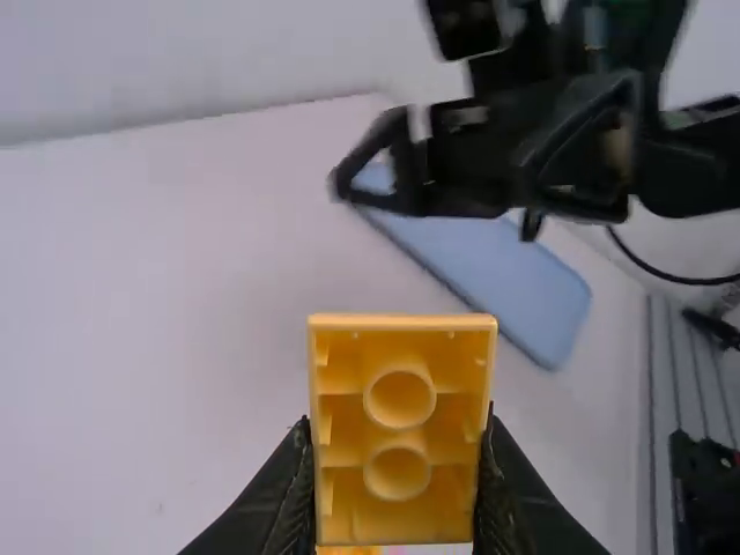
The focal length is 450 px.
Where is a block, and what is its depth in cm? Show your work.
Location: (399, 429)
Edge pixels: (311, 433), (487, 433)
Apparent size = 487 − 311 = 176 px
Real size ≈ 3.2 cm
Depth = focal length × real size ÷ apparent size = 450 × 3.2 ÷ 176 = 8.2 cm
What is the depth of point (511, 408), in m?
0.460
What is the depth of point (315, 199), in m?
0.556
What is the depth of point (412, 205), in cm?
24.4
